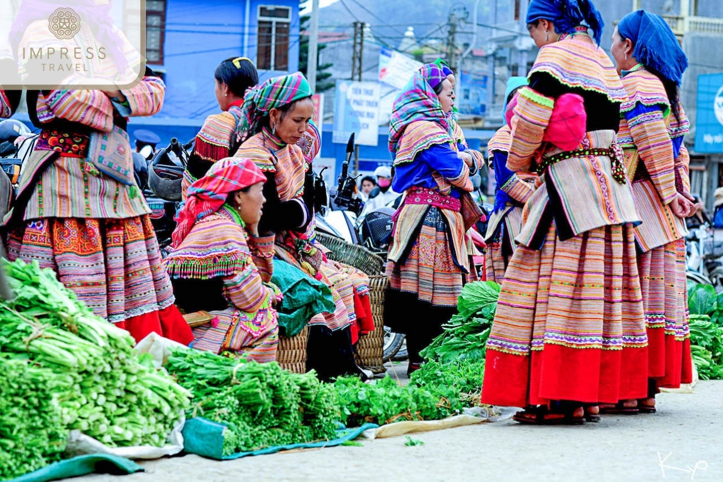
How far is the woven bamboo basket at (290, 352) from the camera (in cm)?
609.4
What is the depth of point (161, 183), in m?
7.535
